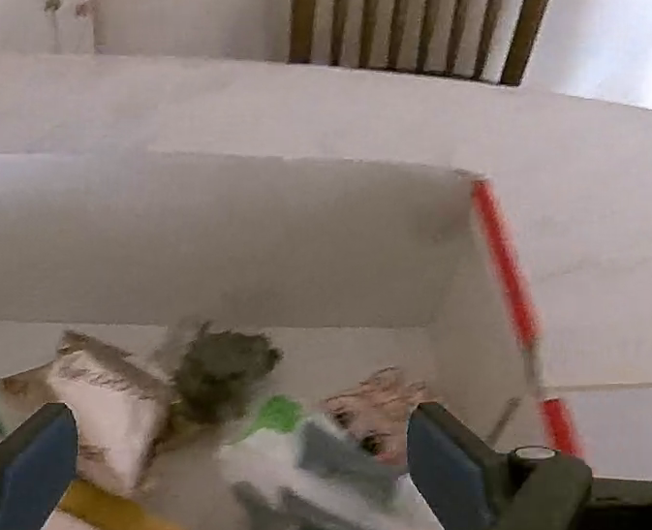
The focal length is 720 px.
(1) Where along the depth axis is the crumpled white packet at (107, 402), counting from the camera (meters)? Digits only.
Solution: 0.282
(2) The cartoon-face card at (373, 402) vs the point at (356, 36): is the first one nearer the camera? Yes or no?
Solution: yes
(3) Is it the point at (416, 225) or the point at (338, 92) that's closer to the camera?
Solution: point at (416, 225)
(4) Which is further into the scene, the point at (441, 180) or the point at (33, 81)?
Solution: point at (33, 81)
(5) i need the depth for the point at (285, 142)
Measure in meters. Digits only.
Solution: 0.494
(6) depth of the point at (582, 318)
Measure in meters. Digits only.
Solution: 0.418
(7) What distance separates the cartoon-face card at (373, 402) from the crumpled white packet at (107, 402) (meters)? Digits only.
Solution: 0.117
